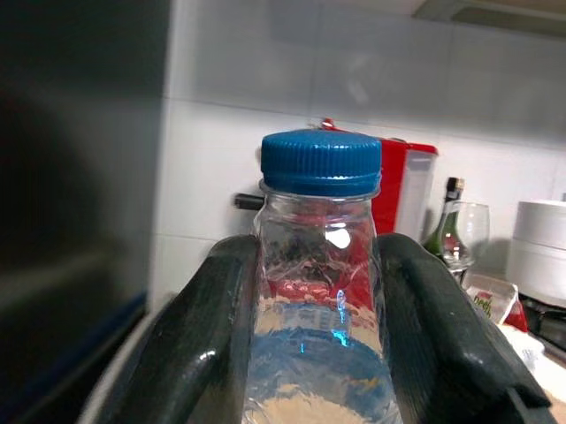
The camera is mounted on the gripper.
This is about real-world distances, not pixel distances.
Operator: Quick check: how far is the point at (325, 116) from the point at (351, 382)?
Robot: Approx. 67.1 centimetres.
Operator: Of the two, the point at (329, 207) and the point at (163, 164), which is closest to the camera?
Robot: The point at (329, 207).
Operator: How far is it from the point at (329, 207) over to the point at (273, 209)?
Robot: Approx. 1.5 centimetres.
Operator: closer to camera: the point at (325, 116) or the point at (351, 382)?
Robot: The point at (351, 382).
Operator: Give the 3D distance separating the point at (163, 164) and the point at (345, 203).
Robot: Approx. 65.1 centimetres.
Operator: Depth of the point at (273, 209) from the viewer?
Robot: Approx. 9.0 centimetres.
